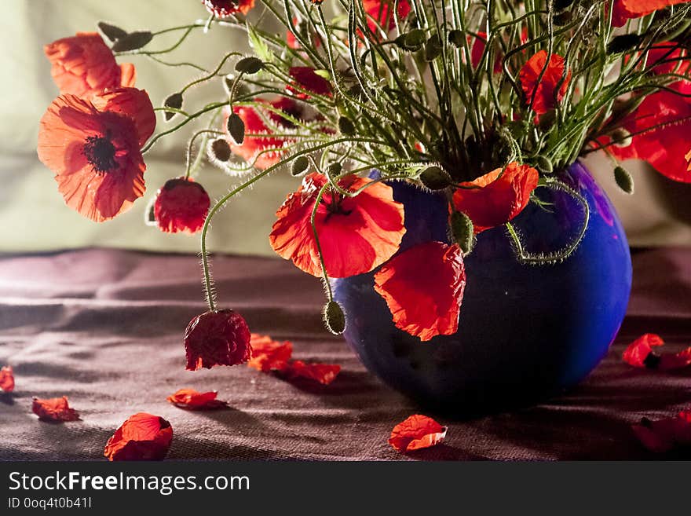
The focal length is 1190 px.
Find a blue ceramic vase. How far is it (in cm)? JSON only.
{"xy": [505, 303], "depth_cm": 70.1}
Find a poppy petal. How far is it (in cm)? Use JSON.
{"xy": [425, 294], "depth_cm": 62.8}
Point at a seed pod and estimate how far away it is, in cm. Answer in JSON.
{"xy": [462, 231], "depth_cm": 61.3}
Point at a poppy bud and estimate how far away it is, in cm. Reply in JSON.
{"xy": [133, 41], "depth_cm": 65.8}
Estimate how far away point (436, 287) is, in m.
0.622
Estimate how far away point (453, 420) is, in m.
0.774
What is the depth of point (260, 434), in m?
0.774
